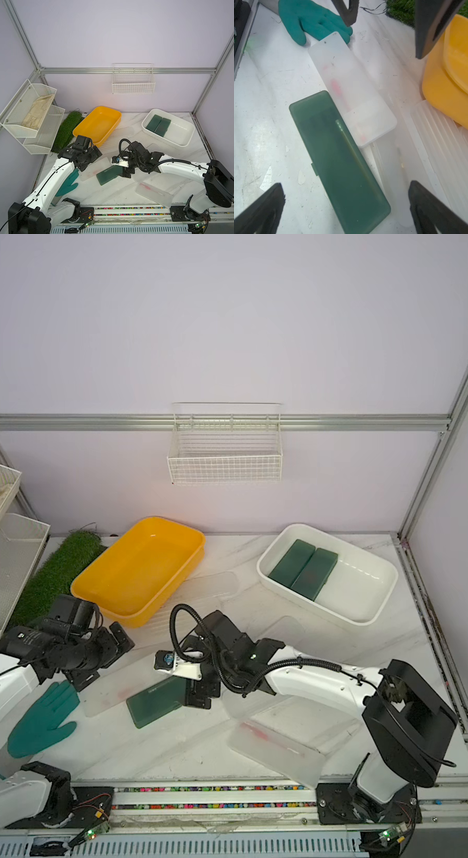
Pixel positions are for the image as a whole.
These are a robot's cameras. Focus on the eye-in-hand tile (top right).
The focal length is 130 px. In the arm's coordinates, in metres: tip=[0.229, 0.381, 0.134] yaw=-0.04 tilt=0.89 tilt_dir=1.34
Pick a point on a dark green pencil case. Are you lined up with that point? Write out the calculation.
Dark green pencil case: pixel (339, 162)
Spot straight below the gripper: (328, 182)
Error right in the picture ~ 0.015 m
Error up in the picture ~ 0.026 m
Picture right, in the arm's axes = (cos(yaw), sin(yaw)) = (cos(-0.04), sin(-0.04)) = (0.999, -0.040)
Picture up, in the arm's axes = (-sin(yaw), cos(yaw)) = (0.040, 0.999)
Move = error right * picture right + error up * picture up = 0.015 * (0.999, -0.040) + 0.026 * (0.040, 0.999) = (0.016, 0.025) m
New position = tip + move = (0.229, 0.381) + (0.016, 0.025) = (0.245, 0.406) m
Length of the move = sqrt(0.016**2 + 0.025**2) = 0.030 m
Lined up (within 0.02 m)? 0.030 >= 0.02, so no
